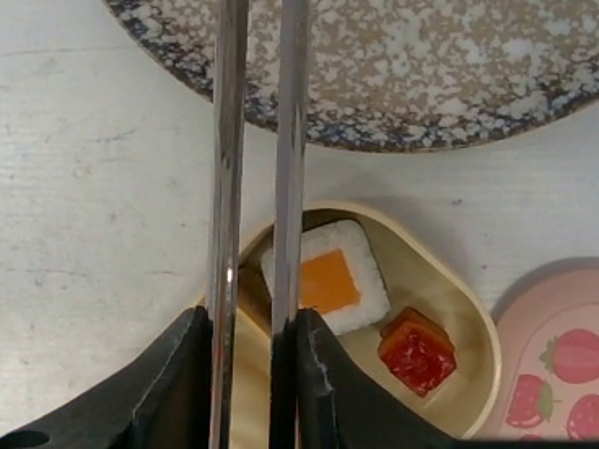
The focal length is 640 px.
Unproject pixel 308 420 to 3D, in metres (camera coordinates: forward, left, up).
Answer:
(0.099, -0.001, -0.031)

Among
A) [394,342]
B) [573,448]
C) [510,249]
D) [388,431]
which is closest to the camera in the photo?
[573,448]

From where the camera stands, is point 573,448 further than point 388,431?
No

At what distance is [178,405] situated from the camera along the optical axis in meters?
0.10

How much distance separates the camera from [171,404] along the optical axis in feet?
0.32

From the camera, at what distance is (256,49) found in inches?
9.64

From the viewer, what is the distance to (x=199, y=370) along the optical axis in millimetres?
128

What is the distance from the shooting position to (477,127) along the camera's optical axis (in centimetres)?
22.6

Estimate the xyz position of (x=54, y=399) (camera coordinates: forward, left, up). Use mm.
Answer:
(285, 113, -80)

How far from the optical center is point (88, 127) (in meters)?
0.27

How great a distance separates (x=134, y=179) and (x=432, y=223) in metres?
0.12

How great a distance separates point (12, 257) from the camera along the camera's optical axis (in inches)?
11.09

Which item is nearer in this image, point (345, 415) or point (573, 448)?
point (573, 448)

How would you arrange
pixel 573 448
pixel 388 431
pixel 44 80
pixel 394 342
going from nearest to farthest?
pixel 573 448 < pixel 388 431 < pixel 394 342 < pixel 44 80

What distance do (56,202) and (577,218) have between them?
213 millimetres

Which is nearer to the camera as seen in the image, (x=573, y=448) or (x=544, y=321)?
(x=573, y=448)

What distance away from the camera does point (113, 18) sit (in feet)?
0.86

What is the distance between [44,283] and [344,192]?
0.458 ft

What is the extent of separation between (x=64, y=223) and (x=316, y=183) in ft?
0.37

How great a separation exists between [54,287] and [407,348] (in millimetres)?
158

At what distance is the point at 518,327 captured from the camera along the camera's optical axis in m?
0.24

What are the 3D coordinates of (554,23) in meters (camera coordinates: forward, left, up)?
(0.230, -0.090, 0.071)

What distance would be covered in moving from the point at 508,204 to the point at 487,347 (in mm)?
62
